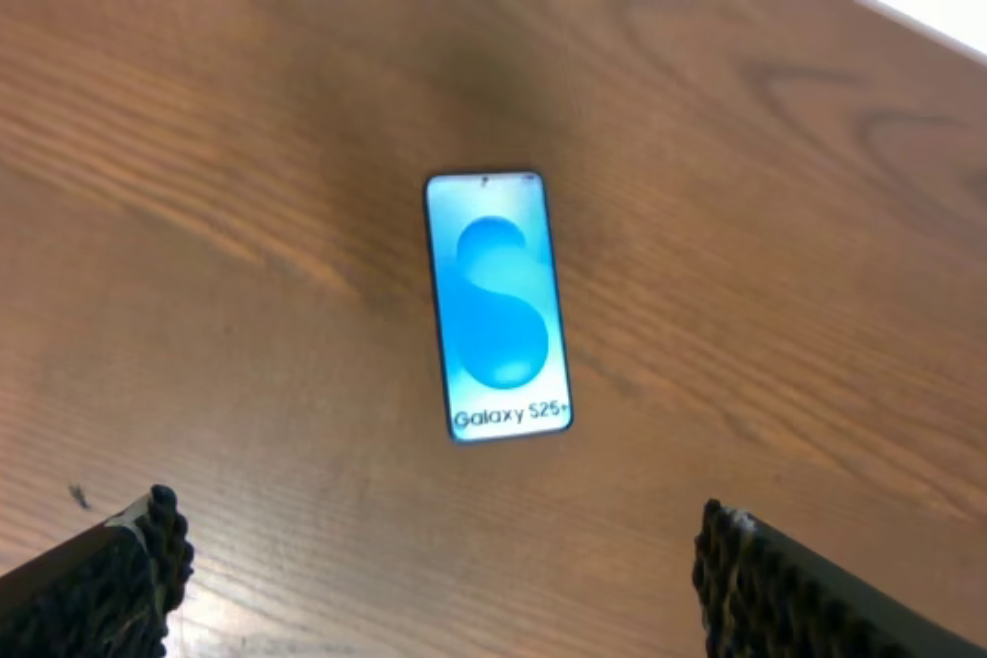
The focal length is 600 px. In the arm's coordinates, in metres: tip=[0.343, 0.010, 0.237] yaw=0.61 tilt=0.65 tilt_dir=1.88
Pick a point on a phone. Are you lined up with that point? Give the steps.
Phone: pixel (492, 264)
Going straight down, the gripper lands at: (349, 457)
Gap right in the picture ≈ 0.079 m
Gap up in the picture ≈ 0.111 m
Picture right, in the arm's axes = (cos(yaw), sin(yaw)) = (cos(0.61), sin(0.61)) = (0.820, 0.573)
Picture up, in the arm's axes = (-sin(yaw), cos(yaw)) = (-0.573, 0.820)
Move = gap right × picture right + gap up × picture up = 0.079 × (0.820, 0.573) + 0.111 × (-0.573, 0.820) = (0.001, 0.136) m
Goal = tip + move = (0.343, 0.010) + (0.001, 0.136) = (0.344, 0.146) m
Length of the move = √(0.001² + 0.136²) = 0.136 m
Lined up (within 0.02 m)? 0.136 ≥ 0.02, so no
